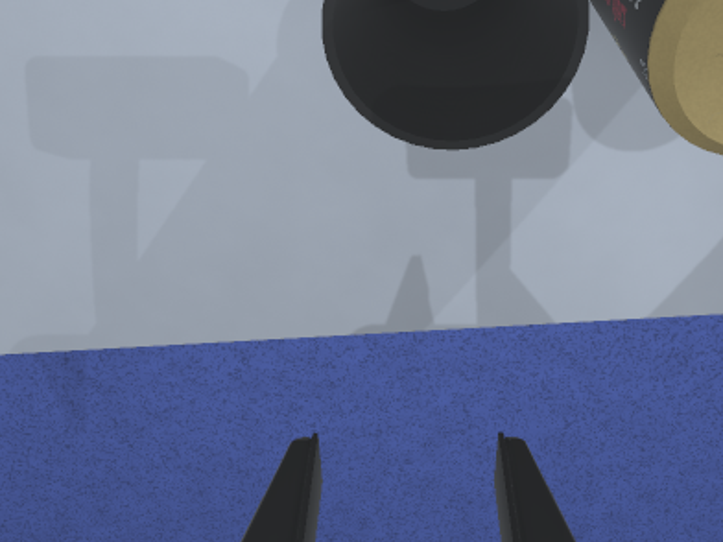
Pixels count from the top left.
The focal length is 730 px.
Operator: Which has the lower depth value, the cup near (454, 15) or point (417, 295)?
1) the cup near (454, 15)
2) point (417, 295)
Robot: 1
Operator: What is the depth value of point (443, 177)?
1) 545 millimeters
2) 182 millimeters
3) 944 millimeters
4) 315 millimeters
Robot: 4
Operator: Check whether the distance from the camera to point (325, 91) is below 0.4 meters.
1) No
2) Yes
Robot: 2
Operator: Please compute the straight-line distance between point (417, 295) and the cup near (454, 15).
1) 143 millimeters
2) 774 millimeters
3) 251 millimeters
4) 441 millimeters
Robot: 1
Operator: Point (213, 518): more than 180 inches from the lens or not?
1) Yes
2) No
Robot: 2
